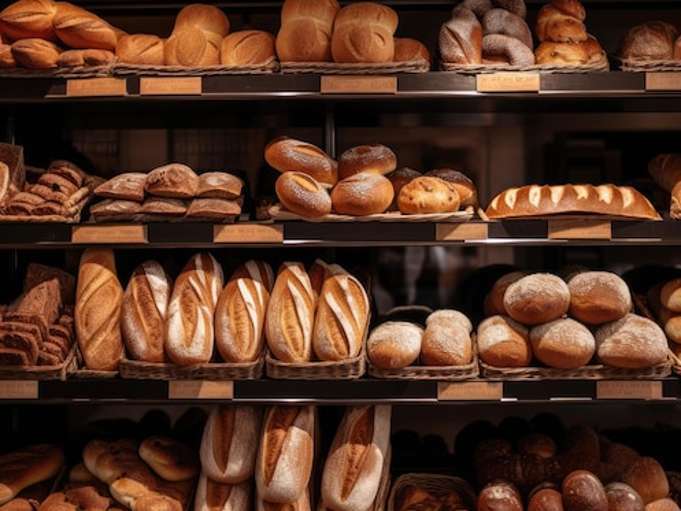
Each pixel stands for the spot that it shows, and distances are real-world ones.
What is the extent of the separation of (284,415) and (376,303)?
0.70 m

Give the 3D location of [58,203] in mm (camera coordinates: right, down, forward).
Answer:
(-929, -171, 2746)

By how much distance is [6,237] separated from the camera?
2.71m

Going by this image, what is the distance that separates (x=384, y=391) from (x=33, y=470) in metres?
1.25

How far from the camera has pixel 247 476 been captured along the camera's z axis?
2.74 metres

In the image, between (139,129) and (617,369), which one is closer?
(617,369)

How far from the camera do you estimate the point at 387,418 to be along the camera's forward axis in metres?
2.79

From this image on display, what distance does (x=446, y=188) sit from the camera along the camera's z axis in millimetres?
2736

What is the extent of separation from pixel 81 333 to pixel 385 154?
119 cm

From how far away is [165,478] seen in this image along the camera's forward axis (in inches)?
112

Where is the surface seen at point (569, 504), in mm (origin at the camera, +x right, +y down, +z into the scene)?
(722, 787, 2600)

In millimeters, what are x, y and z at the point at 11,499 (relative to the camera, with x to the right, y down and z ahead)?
(-1101, 817, 2786)

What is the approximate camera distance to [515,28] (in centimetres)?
282

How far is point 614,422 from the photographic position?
3.34m

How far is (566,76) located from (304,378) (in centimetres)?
128

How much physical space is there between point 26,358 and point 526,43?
6.42 ft

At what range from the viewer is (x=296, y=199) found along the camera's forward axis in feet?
8.67

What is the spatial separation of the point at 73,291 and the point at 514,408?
176cm

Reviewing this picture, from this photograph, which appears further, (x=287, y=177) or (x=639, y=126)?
(x=639, y=126)

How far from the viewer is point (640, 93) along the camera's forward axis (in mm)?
2630
